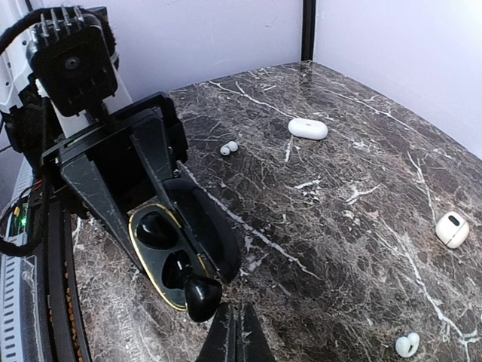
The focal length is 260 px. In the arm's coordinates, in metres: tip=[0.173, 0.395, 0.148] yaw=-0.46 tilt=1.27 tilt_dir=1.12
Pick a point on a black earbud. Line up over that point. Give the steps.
Black earbud: pixel (154, 231)
Going straight down, the gripper lands at: (240, 359)
Error right in the image: about -0.033 m
Error up in the image: about 0.028 m
Image right, in the arm's axes = (cos(yaw), sin(yaw)) = (cos(-0.46), sin(-0.46)) = (0.896, -0.444)
Image up, in the arm's axes = (-sin(yaw), cos(yaw)) = (0.444, 0.896)
Move = error right * image right + error up * image up = -0.033 * (0.896, -0.444) + 0.028 * (0.444, 0.896) = (-0.017, 0.040) m
Goal = tip + move = (0.173, 0.395) + (-0.017, 0.040) = (0.156, 0.435) m
Distance to move = sqrt((-0.017)^2 + 0.040^2) = 0.043 m
Lined up to begin with (within 0.02 m)? 0.043 >= 0.02, so no
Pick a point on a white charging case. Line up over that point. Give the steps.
White charging case: pixel (453, 229)
Going straight down, the gripper lands at: (240, 359)
Error right in the image: about 0.267 m
Error up in the image: about 0.100 m
Image right, in the arm's axes = (cos(yaw), sin(yaw)) = (cos(-0.46), sin(-0.46)) = (0.896, -0.444)
Image up, in the arm's axes = (-sin(yaw), cos(yaw)) = (0.444, 0.896)
Move = error right * image right + error up * image up = 0.267 * (0.896, -0.444) + 0.100 * (0.444, 0.896) = (0.284, -0.029) m
Goal = tip + move = (0.173, 0.395) + (0.284, -0.029) = (0.457, 0.366) m
Distance to move = sqrt(0.284^2 + (-0.029)^2) = 0.285 m
Lined up to begin with (within 0.02 m)? 0.285 >= 0.02, so no
